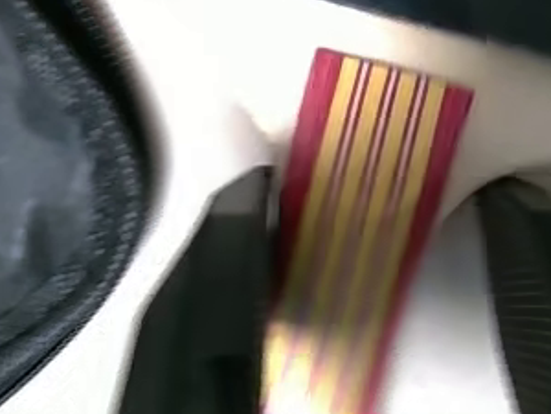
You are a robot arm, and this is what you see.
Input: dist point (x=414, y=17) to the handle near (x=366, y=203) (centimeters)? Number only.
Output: 3.0
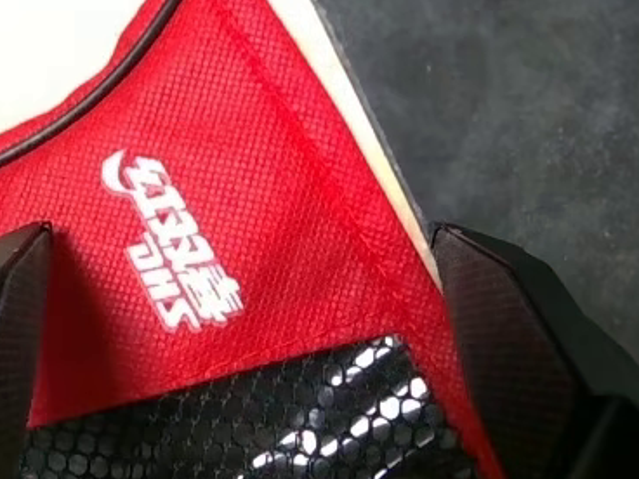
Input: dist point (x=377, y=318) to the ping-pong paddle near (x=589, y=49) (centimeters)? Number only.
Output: 6.9
